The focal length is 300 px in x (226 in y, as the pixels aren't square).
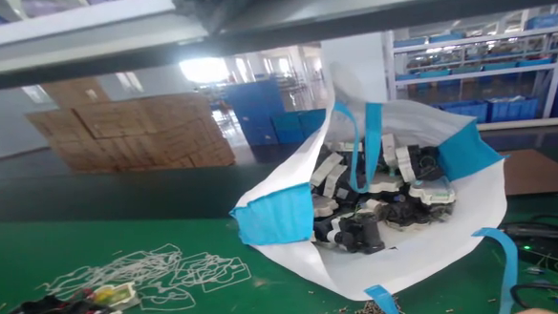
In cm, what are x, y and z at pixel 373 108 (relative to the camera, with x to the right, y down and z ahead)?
(13.2, -8.8, 45.0)

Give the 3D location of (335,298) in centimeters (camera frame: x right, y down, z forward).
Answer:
(7.4, 27.1, 38.9)

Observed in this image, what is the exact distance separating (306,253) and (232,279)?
9.87 inches

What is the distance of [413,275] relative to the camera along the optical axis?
1.071 ft

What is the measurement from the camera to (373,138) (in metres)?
0.451

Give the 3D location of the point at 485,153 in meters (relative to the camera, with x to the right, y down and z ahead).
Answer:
(0.301, -0.015, 0.416)

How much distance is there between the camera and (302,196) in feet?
1.200

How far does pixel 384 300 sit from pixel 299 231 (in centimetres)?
15.0

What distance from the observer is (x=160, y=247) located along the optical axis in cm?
71.0

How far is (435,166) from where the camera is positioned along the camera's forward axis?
51.4 centimetres

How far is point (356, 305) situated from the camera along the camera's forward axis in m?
0.365

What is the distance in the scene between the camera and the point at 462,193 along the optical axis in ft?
1.631

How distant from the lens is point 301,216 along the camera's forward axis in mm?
364

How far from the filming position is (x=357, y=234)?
0.499 metres
